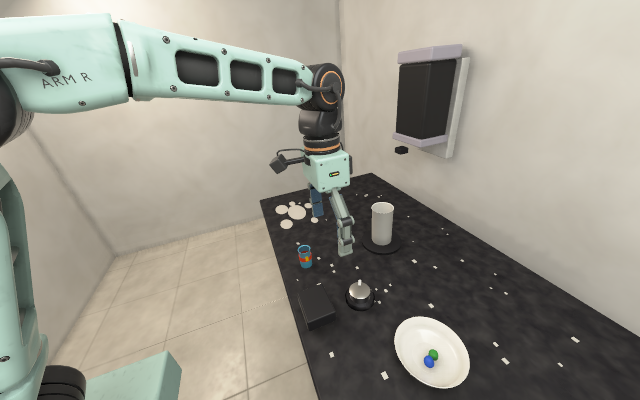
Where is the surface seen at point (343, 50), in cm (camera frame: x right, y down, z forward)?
(23.0, -146.0, 227.9)

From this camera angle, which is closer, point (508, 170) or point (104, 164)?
point (508, 170)

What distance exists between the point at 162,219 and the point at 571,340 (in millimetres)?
2949

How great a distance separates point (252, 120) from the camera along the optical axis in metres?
2.317

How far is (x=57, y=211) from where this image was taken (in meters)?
1.860

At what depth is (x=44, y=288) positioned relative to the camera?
5.233 feet

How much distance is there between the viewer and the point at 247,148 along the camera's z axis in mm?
2415

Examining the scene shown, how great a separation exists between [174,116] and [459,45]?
2.190 meters

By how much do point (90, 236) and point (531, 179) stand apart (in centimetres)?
326.8

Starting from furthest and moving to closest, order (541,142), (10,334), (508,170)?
(508,170)
(541,142)
(10,334)

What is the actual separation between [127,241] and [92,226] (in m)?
0.312

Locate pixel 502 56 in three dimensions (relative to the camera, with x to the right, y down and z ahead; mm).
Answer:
(799, -629, 1022)

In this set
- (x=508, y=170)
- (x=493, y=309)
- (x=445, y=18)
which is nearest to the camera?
(x=493, y=309)

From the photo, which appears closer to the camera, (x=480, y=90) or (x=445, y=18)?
(x=480, y=90)

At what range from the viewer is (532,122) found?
97.9 centimetres

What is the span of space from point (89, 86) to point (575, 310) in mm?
1251

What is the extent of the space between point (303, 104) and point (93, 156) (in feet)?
8.310

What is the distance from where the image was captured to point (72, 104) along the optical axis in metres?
0.184

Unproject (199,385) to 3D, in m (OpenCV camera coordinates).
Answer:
(-0.679, 1.046, 1.315)

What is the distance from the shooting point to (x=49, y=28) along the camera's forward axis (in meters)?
0.165

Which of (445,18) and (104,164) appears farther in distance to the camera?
(104,164)

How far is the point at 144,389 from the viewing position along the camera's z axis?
0.420 metres

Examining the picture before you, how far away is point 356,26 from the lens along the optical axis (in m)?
1.980
